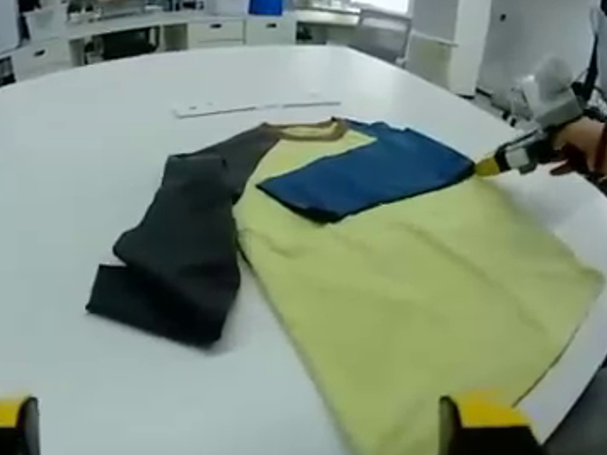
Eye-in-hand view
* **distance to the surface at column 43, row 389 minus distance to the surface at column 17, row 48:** -130.4 centimeters.
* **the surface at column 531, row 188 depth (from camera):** 48.8 centimeters.
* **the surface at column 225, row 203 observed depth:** 31.4 centimeters.
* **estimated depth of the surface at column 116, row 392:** 17.7 centimeters.
